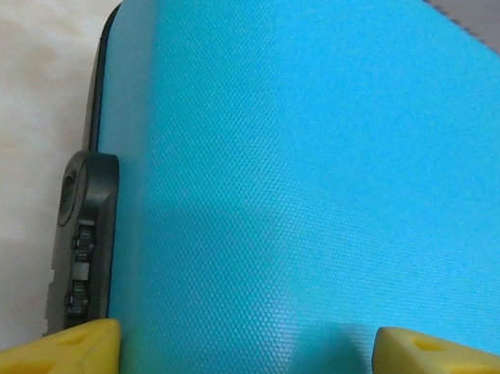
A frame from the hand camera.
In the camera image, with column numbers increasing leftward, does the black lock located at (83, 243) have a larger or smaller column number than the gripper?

Larger.

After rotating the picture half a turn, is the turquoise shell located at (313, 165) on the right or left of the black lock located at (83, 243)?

Left.

